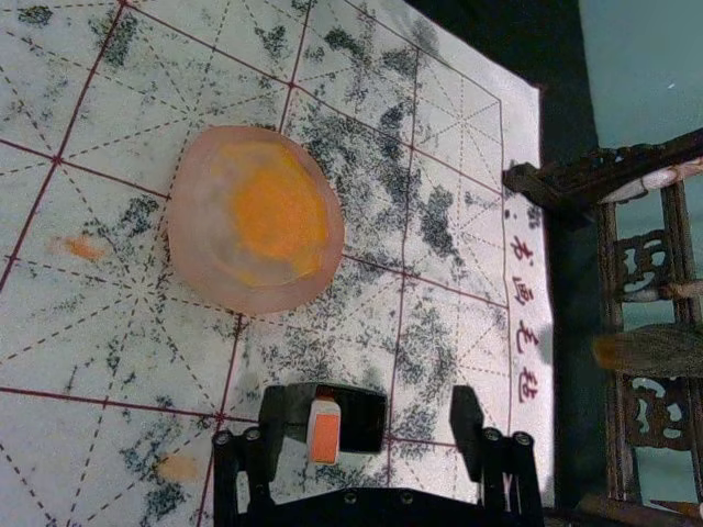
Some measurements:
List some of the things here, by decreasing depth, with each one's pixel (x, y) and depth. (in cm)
calligraphy brush: [692, 289], 25.4 cm
calligraphy brush: [669, 349], 23.6 cm
pink translucent bowl: [204, 248], 20.8 cm
white calligraphy felt mat: [116, 379], 18.7 cm

